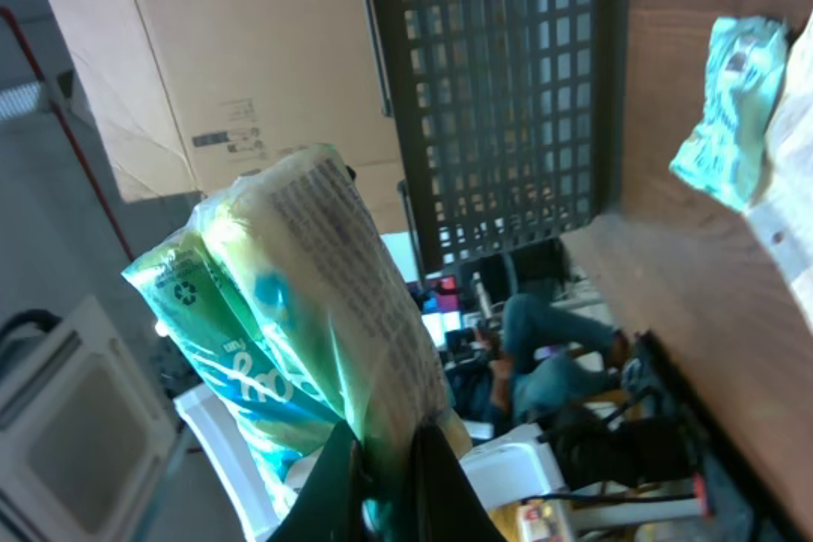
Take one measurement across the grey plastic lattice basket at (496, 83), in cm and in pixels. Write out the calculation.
Actual size: about 24.9 cm
Edges: (400, 136), (605, 103)
Size in pixels = sqrt((605 - 400)^2 + (136 - 103)^2) = 208 px
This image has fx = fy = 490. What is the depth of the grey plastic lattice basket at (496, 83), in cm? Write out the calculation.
Distance = focal length * actual size / size in pixels = 490 * 24.9 / 208 = 58.7 cm
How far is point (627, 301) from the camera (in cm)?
66.5
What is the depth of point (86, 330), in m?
3.10
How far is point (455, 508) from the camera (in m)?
0.06
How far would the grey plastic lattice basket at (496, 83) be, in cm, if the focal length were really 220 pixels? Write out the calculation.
Distance = focal length * actual size / size in pixels = 220 * 24.9 / 208 = 26.3 cm
